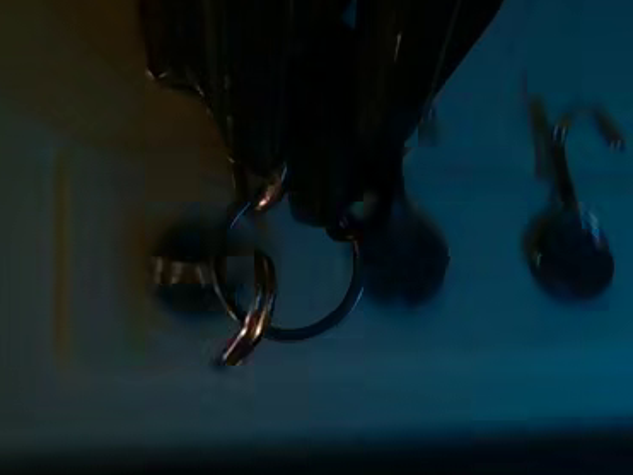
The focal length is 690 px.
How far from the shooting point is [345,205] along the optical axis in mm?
103

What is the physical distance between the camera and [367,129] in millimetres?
94

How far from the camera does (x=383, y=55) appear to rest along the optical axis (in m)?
0.084

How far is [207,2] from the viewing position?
76 mm
